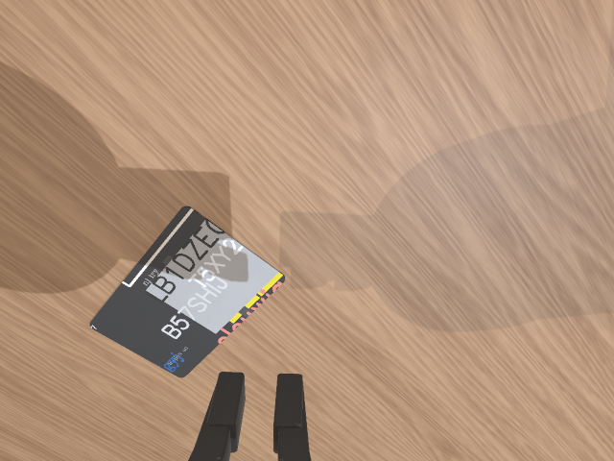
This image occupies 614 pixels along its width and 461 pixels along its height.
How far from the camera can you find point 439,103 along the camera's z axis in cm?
13.5

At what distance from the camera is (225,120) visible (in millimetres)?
139

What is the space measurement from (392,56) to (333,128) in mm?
31

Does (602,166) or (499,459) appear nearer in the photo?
(602,166)

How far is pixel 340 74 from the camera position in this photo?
0.431 ft

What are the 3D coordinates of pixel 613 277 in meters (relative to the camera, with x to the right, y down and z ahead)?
(0.133, 0.020, 0.168)

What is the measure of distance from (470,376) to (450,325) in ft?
0.122

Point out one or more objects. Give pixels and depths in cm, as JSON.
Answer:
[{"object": "card", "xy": [186, 294], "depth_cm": 17.5}]

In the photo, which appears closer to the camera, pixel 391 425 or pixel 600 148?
pixel 600 148

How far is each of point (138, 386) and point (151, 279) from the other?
73mm

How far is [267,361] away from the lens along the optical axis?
19.5cm

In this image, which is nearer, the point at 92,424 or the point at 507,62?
the point at 507,62

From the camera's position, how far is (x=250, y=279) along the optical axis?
17.1cm

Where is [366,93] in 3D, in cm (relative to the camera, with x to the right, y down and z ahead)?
(2.1, -4.8, 13.4)

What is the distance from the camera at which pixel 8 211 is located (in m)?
0.158

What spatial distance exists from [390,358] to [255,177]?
11.4cm

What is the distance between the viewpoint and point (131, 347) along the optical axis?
19.1cm

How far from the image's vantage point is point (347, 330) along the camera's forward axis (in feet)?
0.606
